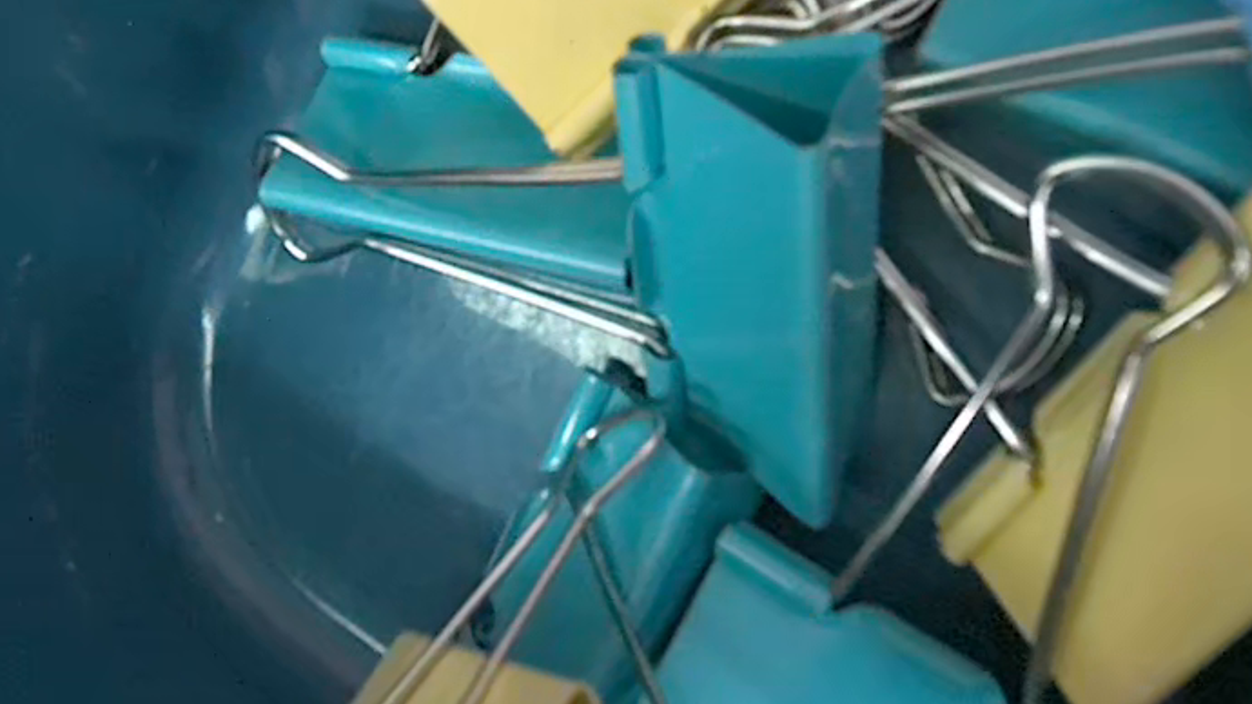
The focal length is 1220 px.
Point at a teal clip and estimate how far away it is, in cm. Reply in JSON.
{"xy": [743, 126], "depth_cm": 12.0}
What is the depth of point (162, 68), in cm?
15.8
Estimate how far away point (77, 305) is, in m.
0.161
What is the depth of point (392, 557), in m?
0.173
